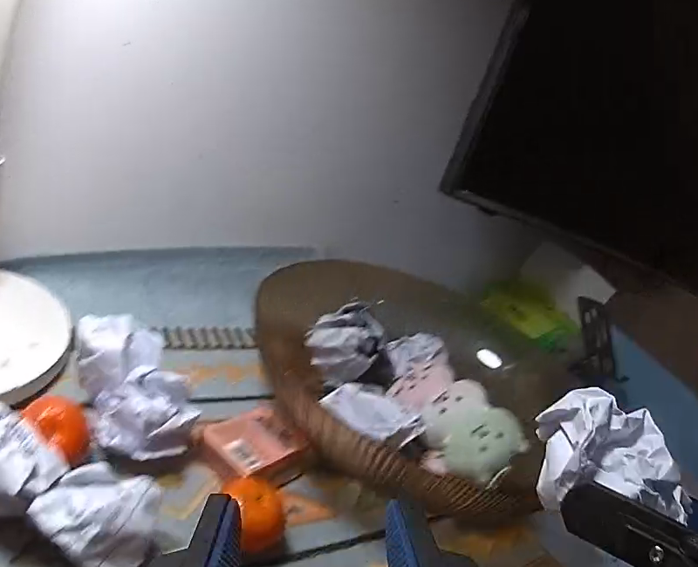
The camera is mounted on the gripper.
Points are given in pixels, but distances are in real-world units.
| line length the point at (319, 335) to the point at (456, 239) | 31.5 centimeters |
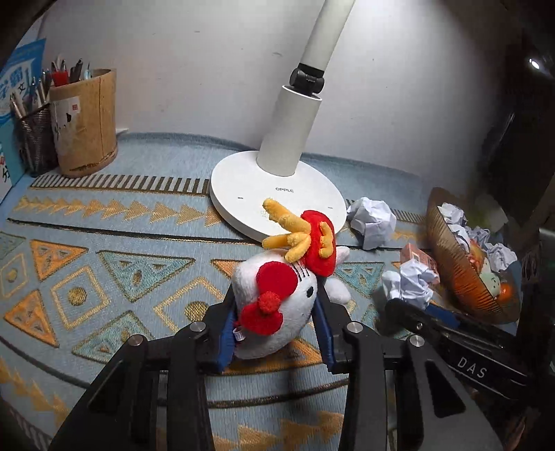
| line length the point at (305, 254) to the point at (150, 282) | 11.5 centimeters |
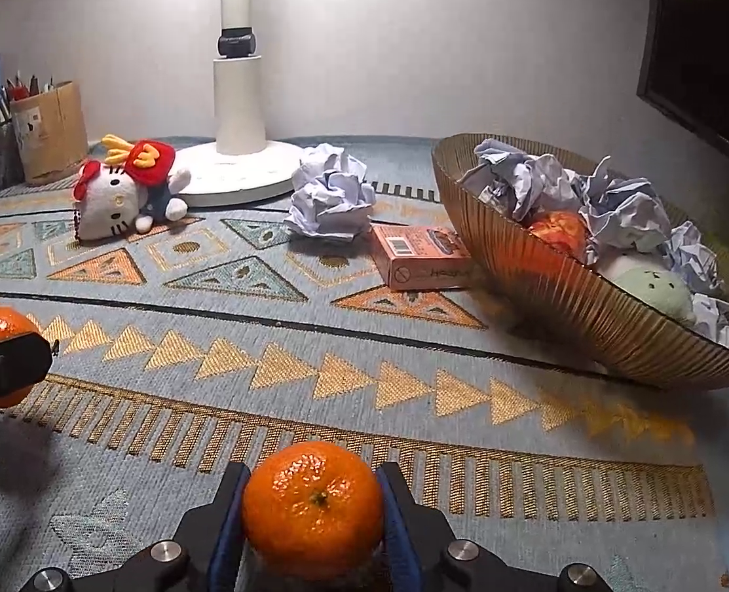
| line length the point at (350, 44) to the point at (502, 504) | 42.3 centimeters |
